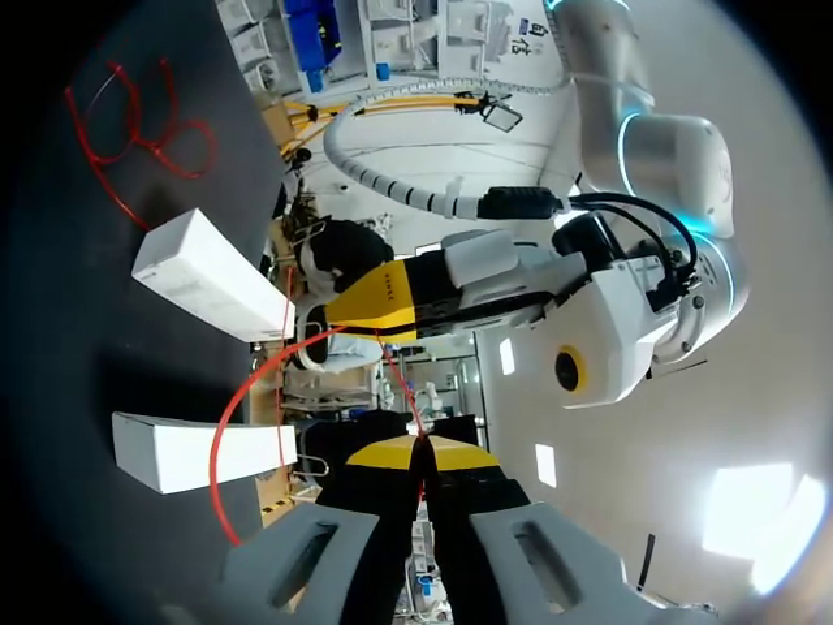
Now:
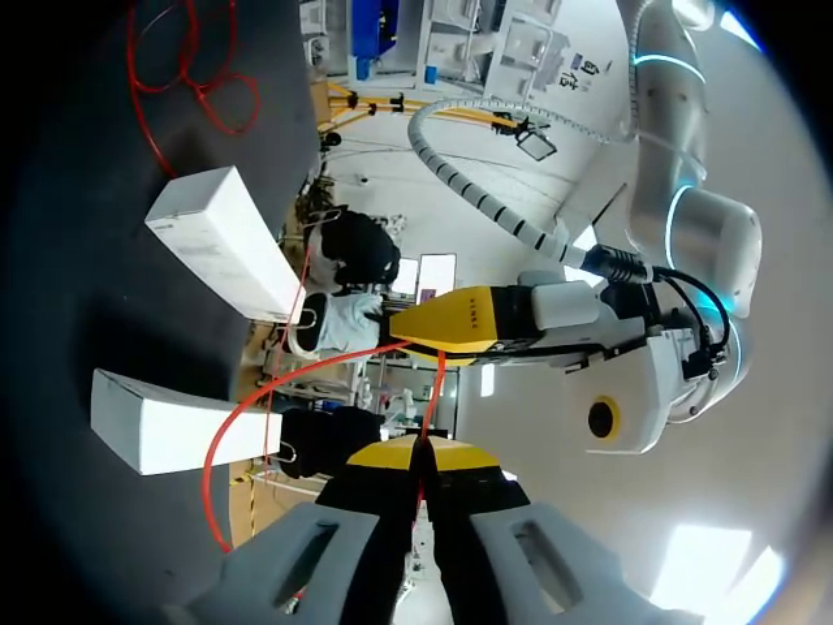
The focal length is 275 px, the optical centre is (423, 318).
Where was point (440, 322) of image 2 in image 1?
[362, 302]
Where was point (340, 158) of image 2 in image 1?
[315, 171]
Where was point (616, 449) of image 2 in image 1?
[591, 401]
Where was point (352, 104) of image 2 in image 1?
[313, 118]
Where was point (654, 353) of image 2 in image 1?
[603, 288]
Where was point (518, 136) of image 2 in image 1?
[482, 111]
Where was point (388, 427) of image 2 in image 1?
[416, 423]
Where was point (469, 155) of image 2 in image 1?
[441, 141]
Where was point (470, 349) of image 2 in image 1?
[400, 321]
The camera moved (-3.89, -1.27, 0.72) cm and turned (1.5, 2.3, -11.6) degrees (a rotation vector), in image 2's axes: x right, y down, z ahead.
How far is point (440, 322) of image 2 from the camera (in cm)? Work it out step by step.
Same point in image 1: (362, 302)
Lens distortion: small
Corrected for the turn = (362, 302) rotated by (-1.5, -2.3, 11.6) degrees = (354, 296)
Disparity in x = 354 - 440 = -86 px
Pixels from centre = 354 - 423 = -69 px
Depth = (focal length * move right - pixels from centre * move ahead) / disparity = (275 * (-3.89) - (-69) * 0.72) / (-86) = (-1069.75 - (-49.68)) / (-86) = -1020.07 / (-86) = 11.9 cm
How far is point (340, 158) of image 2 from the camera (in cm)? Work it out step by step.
Same point in image 1: (315, 171)
Lens distortion: too large to triangulate
Depth ≈ 226.7 cm
